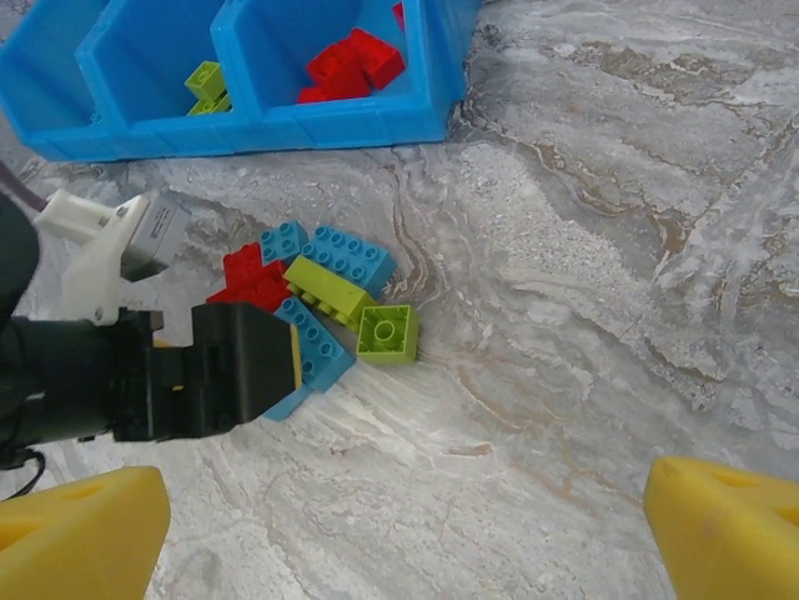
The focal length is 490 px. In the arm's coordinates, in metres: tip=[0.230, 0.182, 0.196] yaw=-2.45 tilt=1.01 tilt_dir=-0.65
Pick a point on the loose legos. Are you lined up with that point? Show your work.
Loose legos: at (318, 295)
Spot straight below the gripper: (531, 542)
Error right in the picture: about -0.108 m
Error up in the picture: about 0.145 m
Picture right, in the arm's axes = (cos(yaw), sin(yaw)) = (cos(-2.45), sin(-2.45)) = (-0.770, -0.638)
Picture up, in the arm's axes = (-sin(yaw), cos(yaw)) = (0.638, -0.770)
Move = error right * picture right + error up * picture up = -0.108 * (-0.770, -0.638) + 0.145 * (0.638, -0.770) = (0.176, -0.043) m
New position = tip + move = (0.230, 0.182) + (0.176, -0.043) = (0.406, 0.139) m
Length of the move = sqrt(0.176^2 + (-0.043)^2) = 0.181 m
Lined up (within 0.02 m)? 0.181 >= 0.02, so no
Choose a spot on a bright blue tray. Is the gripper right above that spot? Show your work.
Bright blue tray: at (251, 131)
Spot straight below the gripper: (531, 542)
Error right in the picture: about -0.169 m
Error up in the picture: about 0.298 m
Picture right, in the arm's axes = (cos(yaw), sin(yaw)) = (cos(-2.45), sin(-2.45)) = (-0.770, -0.638)
Picture up, in the arm's axes = (-sin(yaw), cos(yaw)) = (0.638, -0.770)
Move = error right * picture right + error up * picture up = -0.169 * (-0.770, -0.638) + 0.298 * (0.638, -0.770) = (0.320, -0.122) m
New position = tip + move = (0.230, 0.182) + (0.320, -0.122) = (0.550, 0.060) m
Length of the move = sqrt(0.320^2 + (-0.122)^2) = 0.342 m
Lined up (within 0.02 m)? 0.342 >= 0.02, so no
